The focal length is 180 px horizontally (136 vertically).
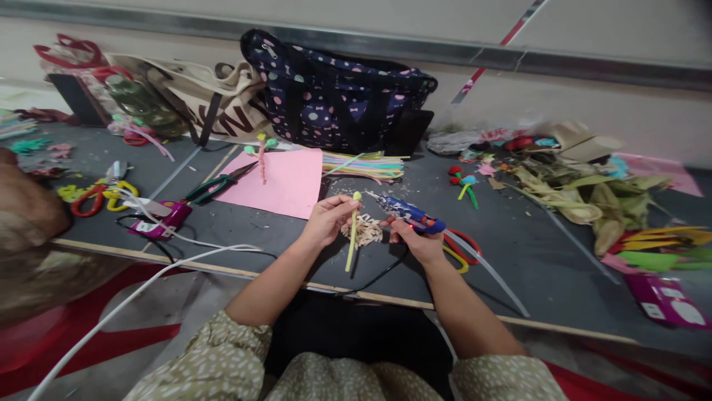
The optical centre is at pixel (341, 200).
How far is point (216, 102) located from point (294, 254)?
518mm

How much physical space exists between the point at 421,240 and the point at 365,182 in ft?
0.849

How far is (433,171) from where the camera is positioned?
50.2 cm

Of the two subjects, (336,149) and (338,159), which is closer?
(338,159)

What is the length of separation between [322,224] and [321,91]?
0.380 meters

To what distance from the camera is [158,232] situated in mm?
349

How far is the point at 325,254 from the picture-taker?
13.81 inches

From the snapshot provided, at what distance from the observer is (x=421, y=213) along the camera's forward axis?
241mm

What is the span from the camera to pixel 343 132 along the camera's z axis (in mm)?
423

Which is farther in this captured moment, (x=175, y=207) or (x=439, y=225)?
(x=175, y=207)

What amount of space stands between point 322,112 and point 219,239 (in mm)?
430

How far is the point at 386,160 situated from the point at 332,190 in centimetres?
17.6

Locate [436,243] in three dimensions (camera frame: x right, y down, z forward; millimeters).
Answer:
(141, 85, 261)

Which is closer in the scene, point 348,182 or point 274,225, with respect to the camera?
point 274,225

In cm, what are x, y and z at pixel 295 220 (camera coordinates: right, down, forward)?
(-10.4, 6.1, 39.8)

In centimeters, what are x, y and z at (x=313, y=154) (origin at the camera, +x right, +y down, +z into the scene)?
(-6.5, -14.0, 40.8)

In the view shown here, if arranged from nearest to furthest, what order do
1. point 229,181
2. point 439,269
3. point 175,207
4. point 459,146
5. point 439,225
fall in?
1. point 439,225
2. point 439,269
3. point 175,207
4. point 229,181
5. point 459,146

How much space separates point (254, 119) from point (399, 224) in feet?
1.699

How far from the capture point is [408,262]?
34.9cm

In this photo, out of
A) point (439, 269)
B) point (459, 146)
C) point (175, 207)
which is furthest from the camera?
point (459, 146)

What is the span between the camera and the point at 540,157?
19.57 inches

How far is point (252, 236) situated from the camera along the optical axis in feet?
1.211

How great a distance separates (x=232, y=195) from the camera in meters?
0.428
